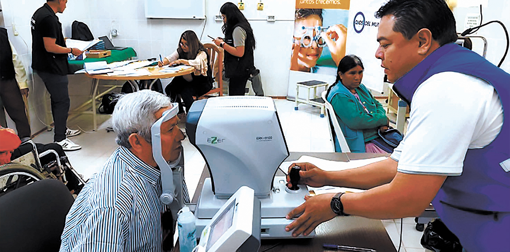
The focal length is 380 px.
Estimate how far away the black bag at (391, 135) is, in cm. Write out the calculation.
Opposite edges: (381, 127), (399, 143)
True size ≈ 15.9 cm
Size in the image = sqrt((399 - 381)^2 + (143 - 127)^2) = 24 px
Distance = focal length * true size / size in the image = 380 * 15.9 / 24 = 251.8 cm
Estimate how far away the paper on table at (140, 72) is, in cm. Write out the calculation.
Opposite edges: (125, 75), (150, 72)
True size ≈ 25.7 cm
Size in the image = sqrt((150 - 125)^2 + (75 - 72)^2) = 25 px
Distance = focal length * true size / size in the image = 380 * 25.7 / 25 = 390.6 cm
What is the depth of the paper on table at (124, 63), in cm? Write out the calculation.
Opposite edges: (108, 66), (137, 59)
True size ≈ 35.1 cm
Size in the image = sqrt((137 - 108)^2 + (66 - 59)^2) = 30 px
Distance = focal length * true size / size in the image = 380 * 35.1 / 30 = 444.6 cm
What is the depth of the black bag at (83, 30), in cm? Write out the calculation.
Opposite edges: (70, 37), (94, 37)
True size ≈ 30.5 cm
Size in the image = 94 - 70 = 24 px
Distance = focal length * true size / size in the image = 380 * 30.5 / 24 = 482.9 cm
